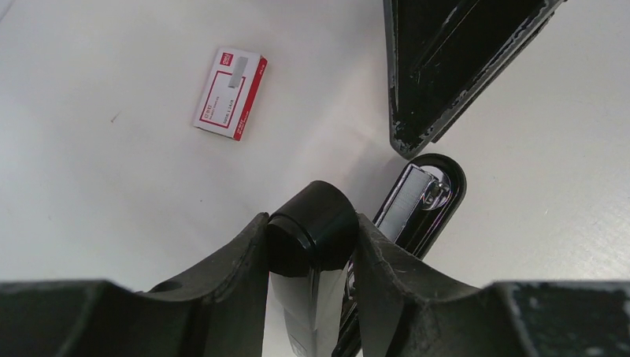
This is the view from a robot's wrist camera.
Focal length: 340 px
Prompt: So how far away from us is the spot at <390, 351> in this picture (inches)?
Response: 2.8 in.

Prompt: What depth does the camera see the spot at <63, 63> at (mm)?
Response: 319 mm.

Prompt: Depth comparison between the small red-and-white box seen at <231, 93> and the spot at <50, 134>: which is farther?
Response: The spot at <50, 134>.

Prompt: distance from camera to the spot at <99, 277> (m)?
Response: 0.286 m.

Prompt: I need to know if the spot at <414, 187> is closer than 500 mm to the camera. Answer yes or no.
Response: Yes.

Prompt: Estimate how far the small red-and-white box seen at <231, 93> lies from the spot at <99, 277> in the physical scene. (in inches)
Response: 7.5 in.

